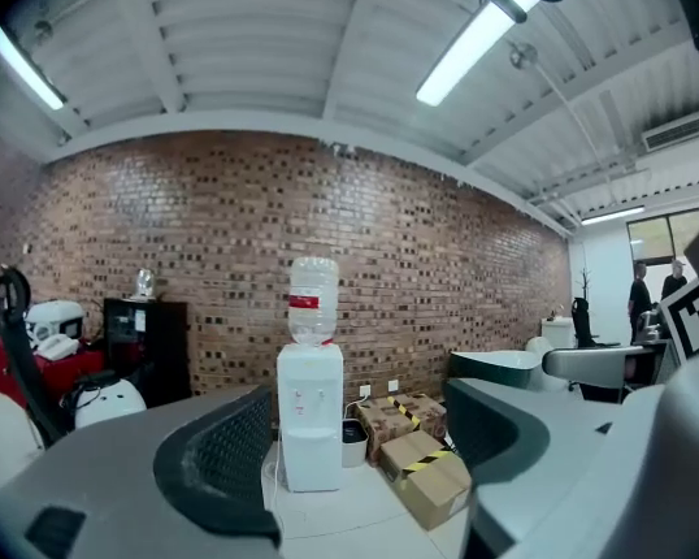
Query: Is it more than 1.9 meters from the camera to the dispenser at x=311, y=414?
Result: no
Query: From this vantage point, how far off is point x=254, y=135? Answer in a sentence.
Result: Seen from the camera, point x=254, y=135 lies at a depth of 1.36 meters.
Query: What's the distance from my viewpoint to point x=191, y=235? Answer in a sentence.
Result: Seen from the camera, point x=191, y=235 lies at a depth of 1.19 meters.
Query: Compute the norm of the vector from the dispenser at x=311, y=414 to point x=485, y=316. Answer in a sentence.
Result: The dispenser at x=311, y=414 and point x=485, y=316 sit about 1.98 meters from each other.
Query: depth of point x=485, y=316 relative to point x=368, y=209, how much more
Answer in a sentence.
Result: The offset in depth of point x=485, y=316 relative to point x=368, y=209 is 0.28 meters.
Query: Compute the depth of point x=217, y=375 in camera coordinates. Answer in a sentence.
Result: Relative to the camera, point x=217, y=375 sits at a depth of 1.16 meters.
